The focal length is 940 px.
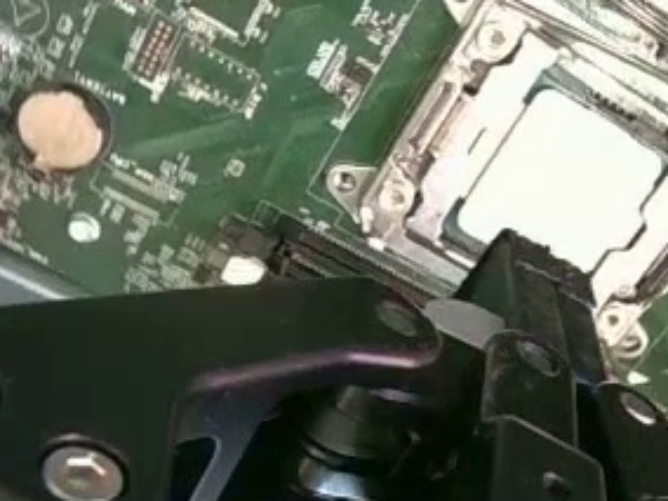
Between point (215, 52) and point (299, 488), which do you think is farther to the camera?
point (215, 52)

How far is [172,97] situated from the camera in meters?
0.244

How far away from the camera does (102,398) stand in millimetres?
83

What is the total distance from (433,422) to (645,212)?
0.478ft

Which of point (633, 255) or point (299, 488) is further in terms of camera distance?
point (633, 255)

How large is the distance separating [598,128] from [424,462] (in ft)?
0.457

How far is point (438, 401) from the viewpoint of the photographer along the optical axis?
4.47 inches

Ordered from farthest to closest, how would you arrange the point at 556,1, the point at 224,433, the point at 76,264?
the point at 76,264
the point at 556,1
the point at 224,433

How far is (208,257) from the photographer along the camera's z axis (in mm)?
259

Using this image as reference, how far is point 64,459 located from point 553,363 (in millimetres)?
73

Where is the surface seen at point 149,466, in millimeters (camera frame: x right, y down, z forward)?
(-15, 18, 78)

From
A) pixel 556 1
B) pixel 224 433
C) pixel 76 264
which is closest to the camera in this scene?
pixel 224 433

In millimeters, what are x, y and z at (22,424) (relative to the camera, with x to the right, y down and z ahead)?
(-24, 14, 77)

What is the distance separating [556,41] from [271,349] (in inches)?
6.05

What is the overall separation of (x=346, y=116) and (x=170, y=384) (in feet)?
0.531

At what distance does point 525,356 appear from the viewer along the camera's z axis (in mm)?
126

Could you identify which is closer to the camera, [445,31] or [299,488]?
[299,488]

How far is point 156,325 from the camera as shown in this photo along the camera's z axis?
3.74 inches

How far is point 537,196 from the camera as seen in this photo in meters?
0.238

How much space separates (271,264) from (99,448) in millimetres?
172

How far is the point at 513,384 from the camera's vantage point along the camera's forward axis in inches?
4.61

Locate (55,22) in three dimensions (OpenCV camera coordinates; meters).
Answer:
(-0.065, -0.054, 0.239)

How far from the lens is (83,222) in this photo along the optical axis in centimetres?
25.7
